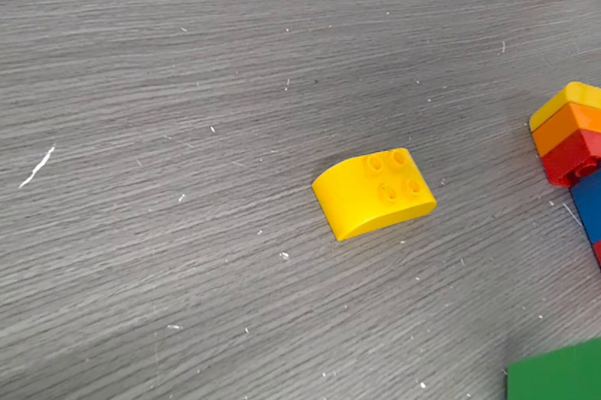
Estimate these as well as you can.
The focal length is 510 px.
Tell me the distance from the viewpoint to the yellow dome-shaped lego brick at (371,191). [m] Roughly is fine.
0.24 m
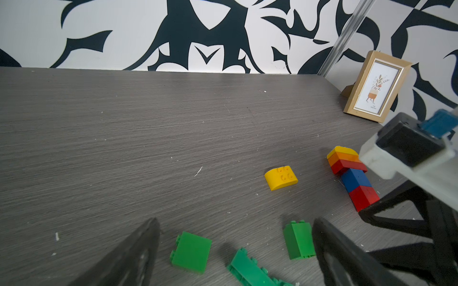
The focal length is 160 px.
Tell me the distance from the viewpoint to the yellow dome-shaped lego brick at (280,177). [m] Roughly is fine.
0.31 m
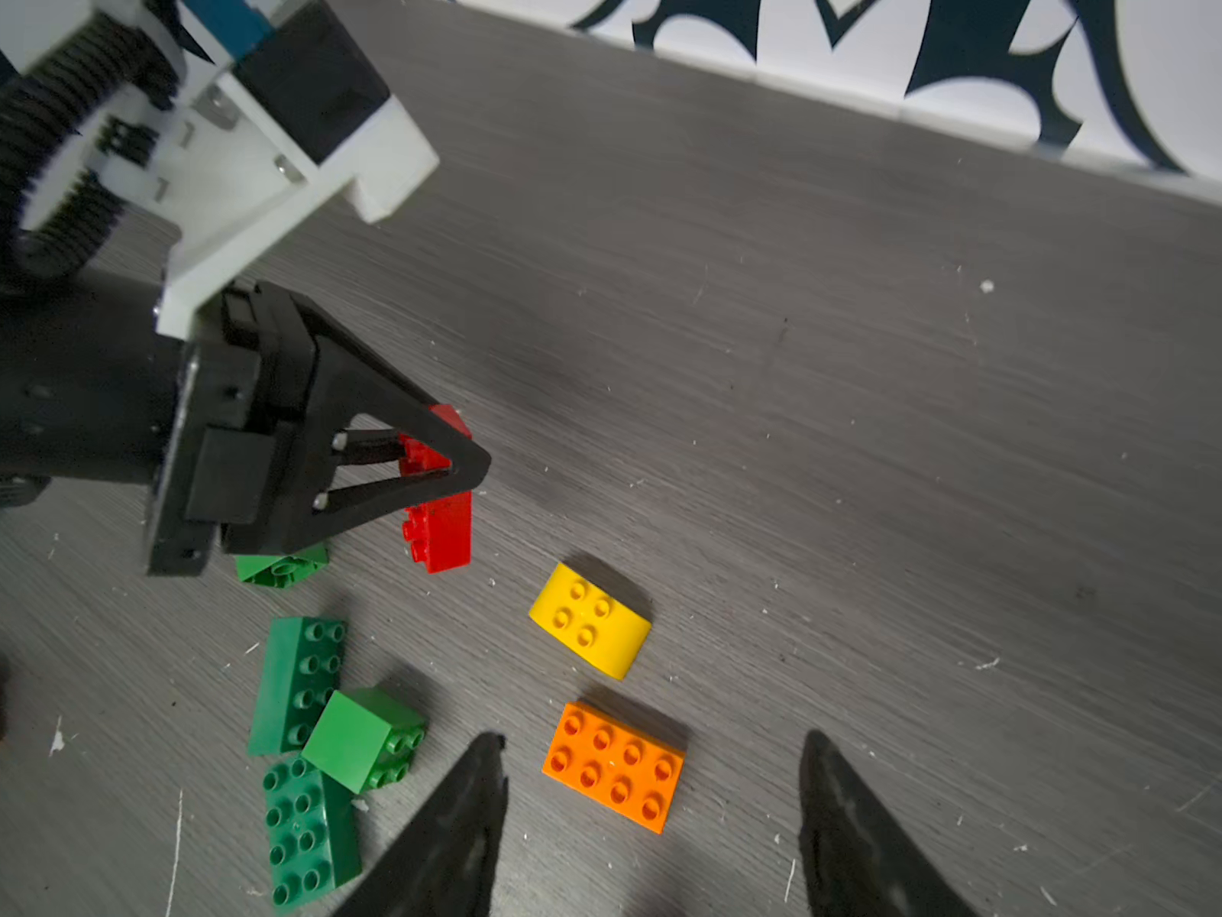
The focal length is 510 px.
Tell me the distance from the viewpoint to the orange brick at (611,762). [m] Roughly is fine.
0.25 m
